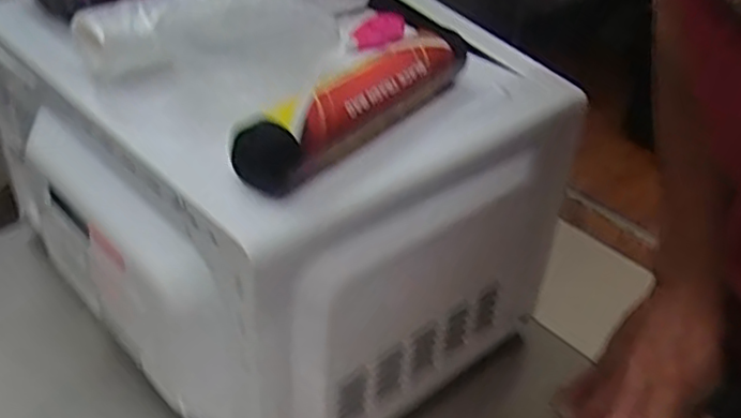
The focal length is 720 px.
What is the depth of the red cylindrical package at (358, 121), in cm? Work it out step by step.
Opposite edges: (237, 175), (453, 41)
Physical size: about 15.5 cm
Size in pixels = sqrt((453 - 237)^2 + (175 - 41)^2) = 254 px
Depth = focal length * physical size / size in pixels = 720 * 15.5 / 254 = 43.9 cm
